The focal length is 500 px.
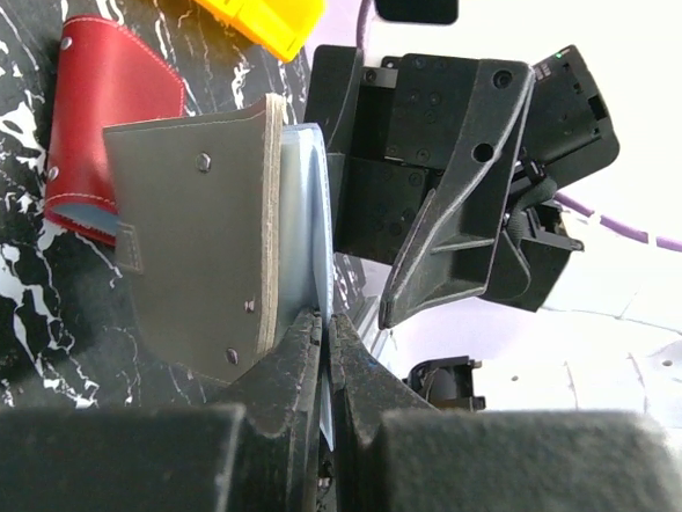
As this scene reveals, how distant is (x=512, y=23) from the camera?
24.15 inches

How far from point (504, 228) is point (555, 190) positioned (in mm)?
38

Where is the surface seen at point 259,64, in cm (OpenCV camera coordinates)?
(-8.3, -19.5, 51.1)

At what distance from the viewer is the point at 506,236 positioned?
12.23 inches

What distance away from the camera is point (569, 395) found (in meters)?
0.419

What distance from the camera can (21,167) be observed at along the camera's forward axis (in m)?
0.224

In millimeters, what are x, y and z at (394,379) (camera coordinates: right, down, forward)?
(10, 23, 92)

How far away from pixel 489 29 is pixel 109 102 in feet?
1.717

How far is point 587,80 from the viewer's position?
27.3 cm

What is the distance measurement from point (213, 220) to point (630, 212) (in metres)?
0.639

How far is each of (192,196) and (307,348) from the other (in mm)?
68

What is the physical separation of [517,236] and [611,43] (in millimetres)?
419

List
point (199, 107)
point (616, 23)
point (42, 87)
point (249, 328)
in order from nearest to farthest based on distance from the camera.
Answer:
1. point (249, 328)
2. point (42, 87)
3. point (199, 107)
4. point (616, 23)

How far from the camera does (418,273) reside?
0.184m

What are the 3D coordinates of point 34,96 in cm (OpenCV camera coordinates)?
(-14.8, -7.7, 23.8)

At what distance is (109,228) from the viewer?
0.252m

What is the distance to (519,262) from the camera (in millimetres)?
316

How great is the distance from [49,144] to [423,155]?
181 millimetres

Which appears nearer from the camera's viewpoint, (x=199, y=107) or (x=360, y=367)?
(x=360, y=367)

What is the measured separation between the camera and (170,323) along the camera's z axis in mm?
180

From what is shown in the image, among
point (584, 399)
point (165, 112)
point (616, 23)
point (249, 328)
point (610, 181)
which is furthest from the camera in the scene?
point (610, 181)

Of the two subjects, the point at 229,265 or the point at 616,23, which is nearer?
the point at 229,265

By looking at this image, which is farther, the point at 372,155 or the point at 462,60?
the point at 372,155
